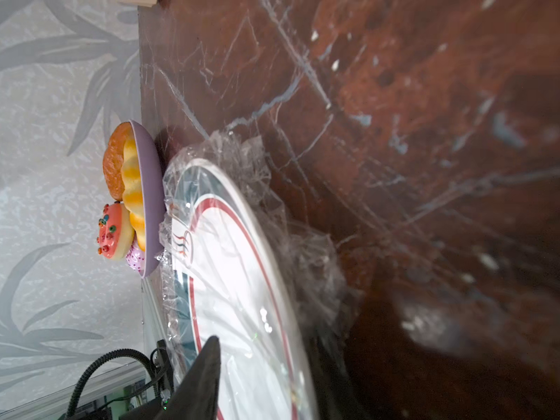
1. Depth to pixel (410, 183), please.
around 7 cm
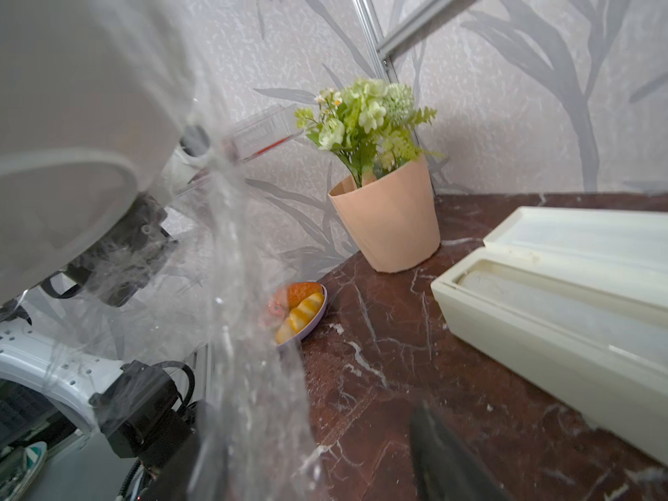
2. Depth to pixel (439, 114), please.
around 71 cm
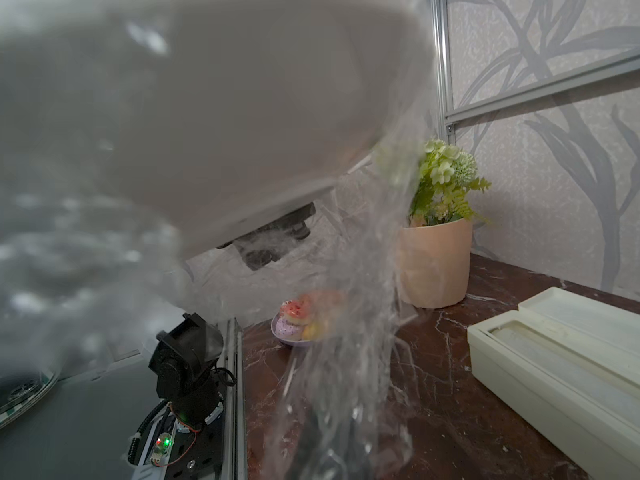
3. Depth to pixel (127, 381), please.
around 58 cm
